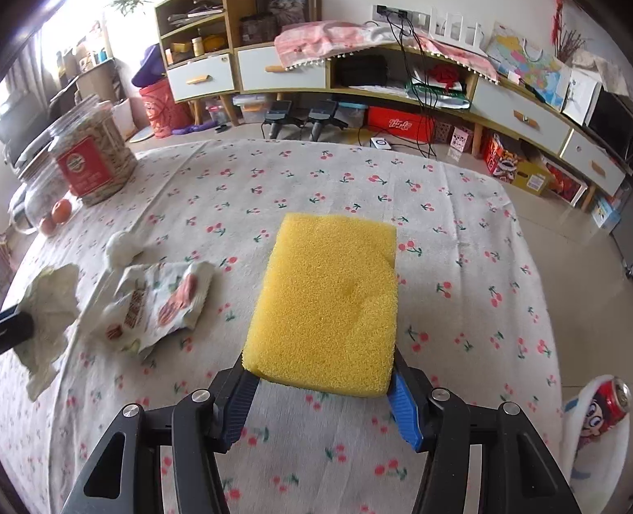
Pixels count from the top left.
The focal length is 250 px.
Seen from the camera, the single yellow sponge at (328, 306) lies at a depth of 9.9 centimeters.
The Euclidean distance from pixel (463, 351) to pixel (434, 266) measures 6.5 centimeters.
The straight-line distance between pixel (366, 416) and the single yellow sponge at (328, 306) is 7.1 centimeters.
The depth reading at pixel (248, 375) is 8.8 centimeters.
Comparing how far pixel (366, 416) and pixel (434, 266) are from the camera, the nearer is pixel (366, 416).
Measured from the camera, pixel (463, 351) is 13.1 centimeters away.
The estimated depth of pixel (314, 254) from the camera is 11.5 centimeters.
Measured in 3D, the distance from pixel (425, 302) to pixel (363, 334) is 8.2 centimeters.
